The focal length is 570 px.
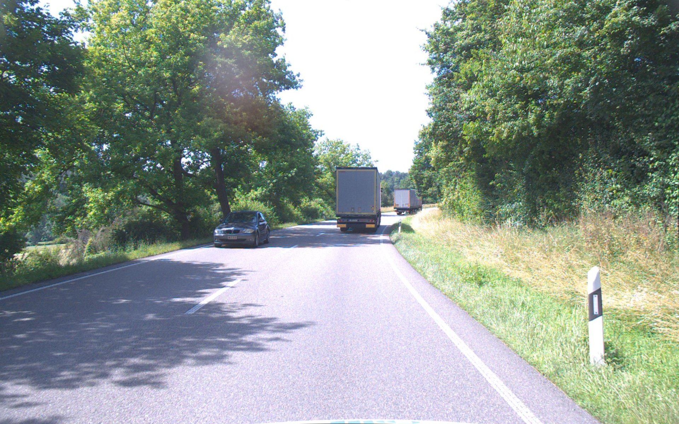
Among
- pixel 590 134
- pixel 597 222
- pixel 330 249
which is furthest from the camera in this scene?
pixel 330 249

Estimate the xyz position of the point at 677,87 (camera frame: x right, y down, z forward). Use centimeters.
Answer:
(621, -216, 1067)

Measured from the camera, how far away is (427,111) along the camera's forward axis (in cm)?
2634

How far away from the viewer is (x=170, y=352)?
619 cm

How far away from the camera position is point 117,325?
755cm

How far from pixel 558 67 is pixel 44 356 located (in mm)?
12015

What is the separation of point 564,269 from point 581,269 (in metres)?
0.42

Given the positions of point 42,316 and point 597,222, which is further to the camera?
point 597,222

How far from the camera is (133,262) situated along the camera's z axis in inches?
656

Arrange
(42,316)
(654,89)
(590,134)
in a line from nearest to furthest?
1. (42,316)
2. (654,89)
3. (590,134)

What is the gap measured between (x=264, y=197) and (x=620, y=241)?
4407 cm

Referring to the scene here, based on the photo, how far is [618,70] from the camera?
12851 mm

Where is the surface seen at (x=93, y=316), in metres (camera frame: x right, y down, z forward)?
(-3.63, 1.48, 8.25)

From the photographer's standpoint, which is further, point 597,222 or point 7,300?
point 597,222

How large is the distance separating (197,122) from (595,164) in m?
17.2

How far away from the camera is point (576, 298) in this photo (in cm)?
974

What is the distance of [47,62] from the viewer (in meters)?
12.9

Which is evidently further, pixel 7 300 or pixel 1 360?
pixel 7 300

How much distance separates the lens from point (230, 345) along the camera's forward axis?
649 cm

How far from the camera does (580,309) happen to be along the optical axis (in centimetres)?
823

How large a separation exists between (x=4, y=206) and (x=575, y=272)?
14411 millimetres

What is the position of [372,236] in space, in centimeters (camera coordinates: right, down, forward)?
(153, 149, 3189)

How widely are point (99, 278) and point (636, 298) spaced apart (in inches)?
416
